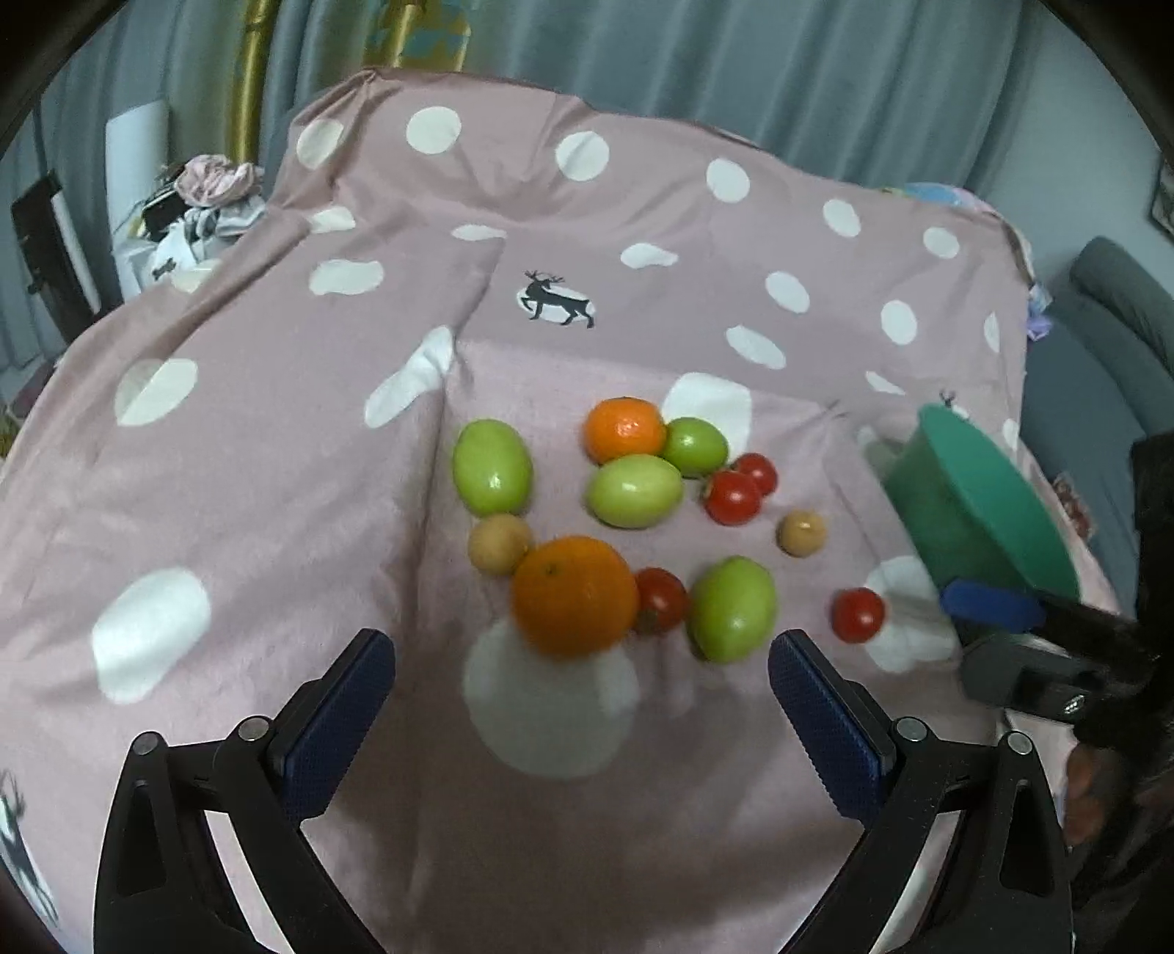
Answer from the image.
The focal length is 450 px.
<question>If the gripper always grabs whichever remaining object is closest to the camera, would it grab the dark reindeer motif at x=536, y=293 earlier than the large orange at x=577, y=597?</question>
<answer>No.</answer>
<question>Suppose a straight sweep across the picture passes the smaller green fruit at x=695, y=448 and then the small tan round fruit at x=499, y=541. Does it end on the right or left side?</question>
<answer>Left.</answer>
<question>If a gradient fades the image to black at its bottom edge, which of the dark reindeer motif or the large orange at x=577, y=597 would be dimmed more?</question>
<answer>The large orange.</answer>
